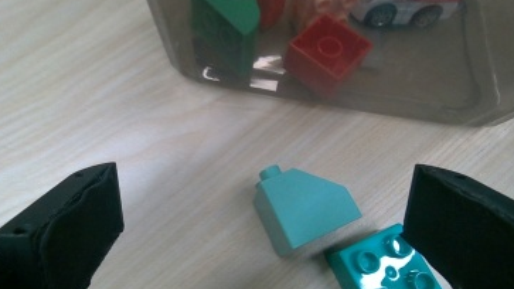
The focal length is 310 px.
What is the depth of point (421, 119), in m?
0.17
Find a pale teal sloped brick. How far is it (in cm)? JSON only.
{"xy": [303, 207], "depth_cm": 12.1}
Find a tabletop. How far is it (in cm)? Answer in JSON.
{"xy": [77, 97], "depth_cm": 17.3}
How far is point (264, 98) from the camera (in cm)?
17.6
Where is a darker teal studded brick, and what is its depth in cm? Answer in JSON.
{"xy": [383, 272], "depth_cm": 12.4}
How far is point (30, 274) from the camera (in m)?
0.06
